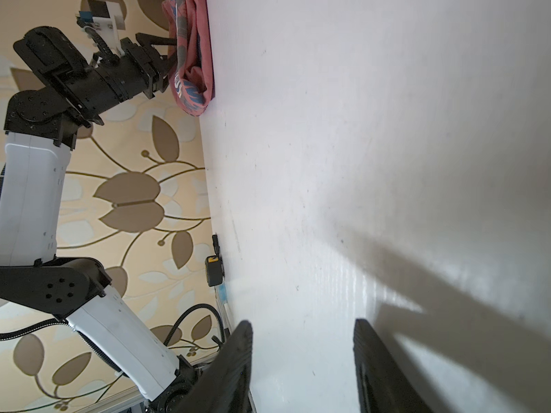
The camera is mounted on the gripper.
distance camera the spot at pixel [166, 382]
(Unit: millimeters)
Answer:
Close to 459 millimeters.
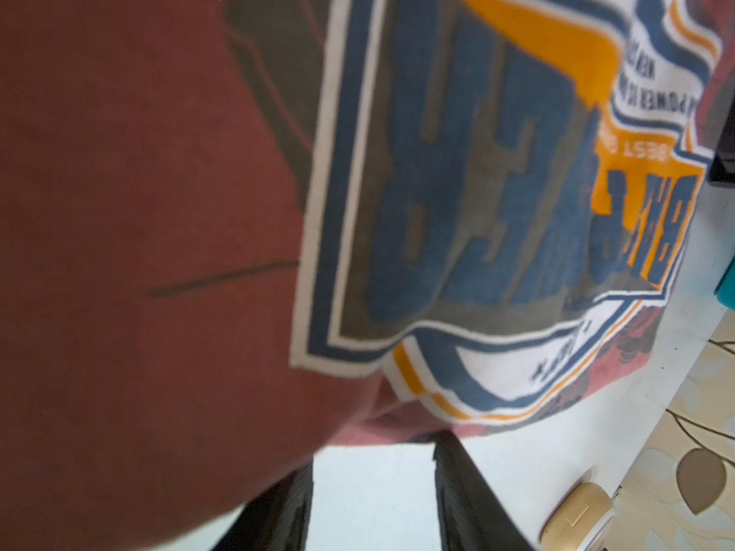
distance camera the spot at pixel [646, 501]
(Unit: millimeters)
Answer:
Close to 584 millimeters.
